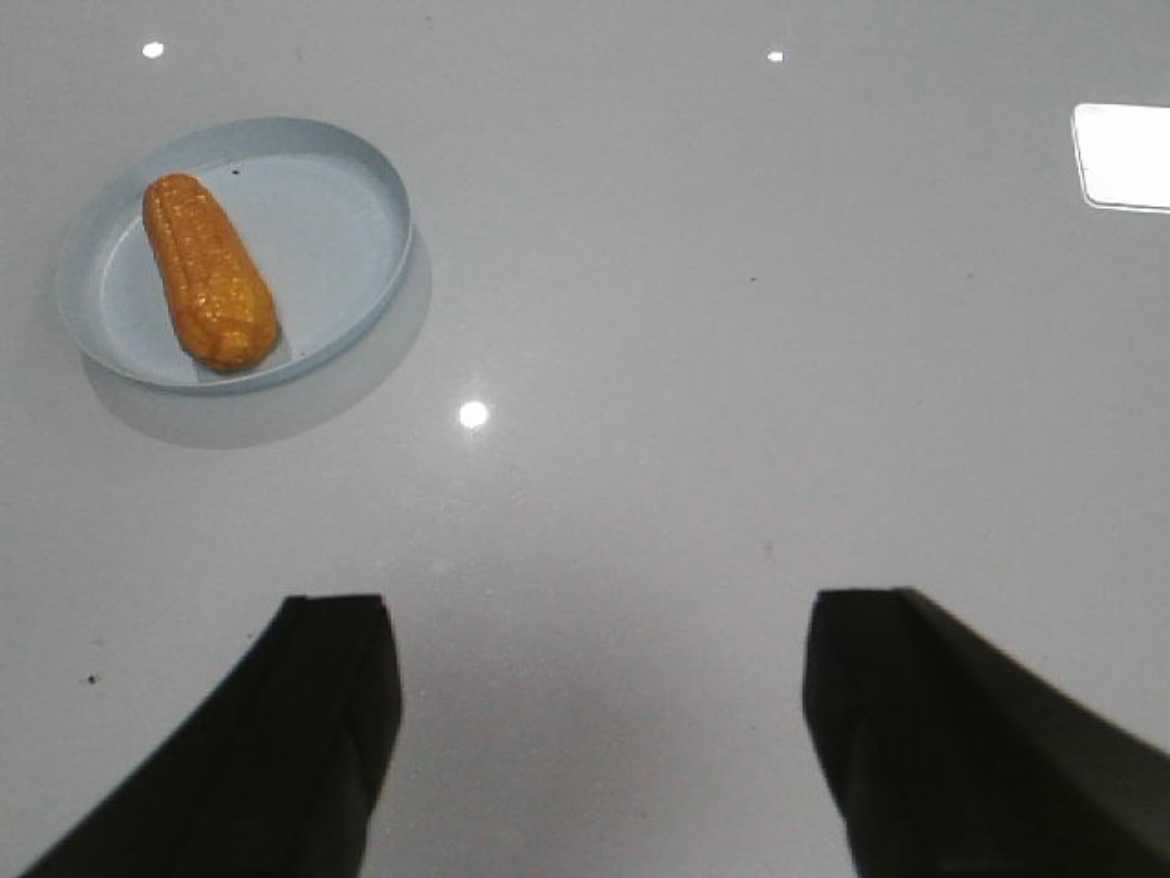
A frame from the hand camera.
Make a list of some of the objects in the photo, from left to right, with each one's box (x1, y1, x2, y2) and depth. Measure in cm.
1. light blue plate: [57, 117, 411, 393], 50.4 cm
2. orange sausage-shaped toy: [143, 174, 280, 373], 42.0 cm

